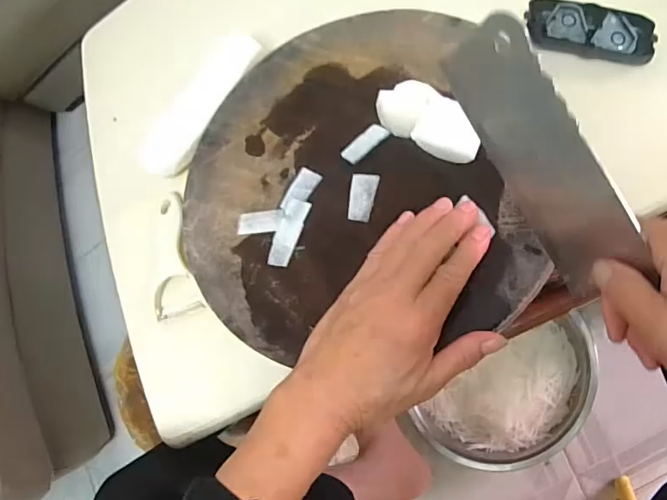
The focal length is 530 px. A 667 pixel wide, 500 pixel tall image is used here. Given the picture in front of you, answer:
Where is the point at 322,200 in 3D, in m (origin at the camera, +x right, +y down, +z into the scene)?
(-0.009, -0.037, 0.399)

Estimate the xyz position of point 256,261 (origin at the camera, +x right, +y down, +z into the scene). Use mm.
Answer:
(-59, 8, 405)

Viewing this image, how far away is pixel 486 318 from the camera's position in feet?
1.09

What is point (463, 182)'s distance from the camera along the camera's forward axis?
36.7cm

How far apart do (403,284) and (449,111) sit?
0.421 feet

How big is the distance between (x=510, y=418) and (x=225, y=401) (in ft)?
1.54

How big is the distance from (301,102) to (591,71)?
0.806 feet

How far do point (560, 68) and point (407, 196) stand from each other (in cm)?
18.4

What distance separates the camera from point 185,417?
44.0 cm

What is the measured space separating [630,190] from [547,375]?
43.0 cm

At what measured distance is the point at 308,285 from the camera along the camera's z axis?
1.266 feet

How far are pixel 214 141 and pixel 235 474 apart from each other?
28.3cm

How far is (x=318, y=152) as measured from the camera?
0.42 metres

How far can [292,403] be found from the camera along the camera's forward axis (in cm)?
31.7

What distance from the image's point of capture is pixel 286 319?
0.38 meters

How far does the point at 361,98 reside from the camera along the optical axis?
1.362ft

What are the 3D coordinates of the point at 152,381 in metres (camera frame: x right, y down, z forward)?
(-0.171, 0.114, 0.463)

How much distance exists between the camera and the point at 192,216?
44.1 centimetres
